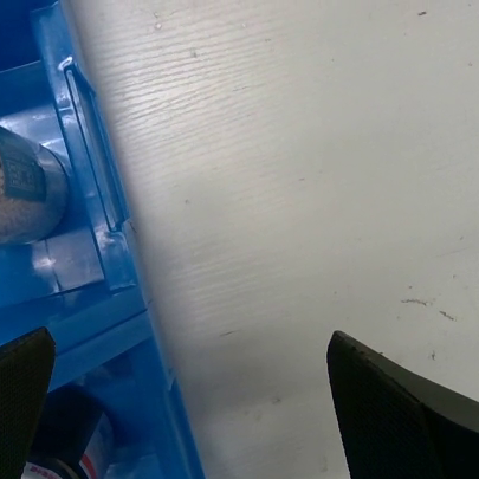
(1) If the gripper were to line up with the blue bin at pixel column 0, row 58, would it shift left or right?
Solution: left
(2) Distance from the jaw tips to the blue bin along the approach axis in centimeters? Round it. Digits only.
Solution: 16
